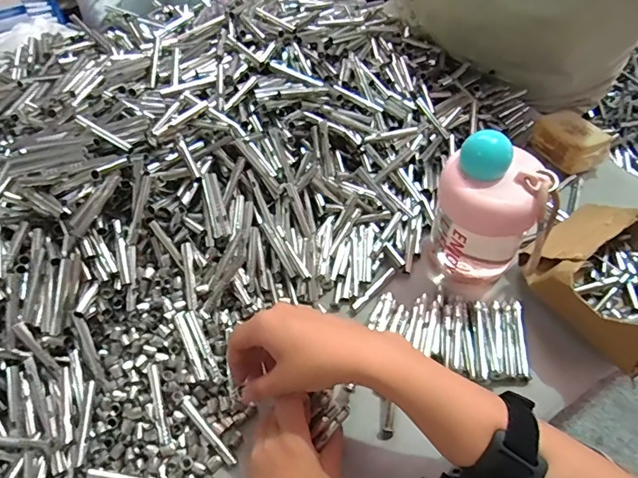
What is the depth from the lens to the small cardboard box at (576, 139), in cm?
57.2
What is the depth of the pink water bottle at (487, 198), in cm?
42.1
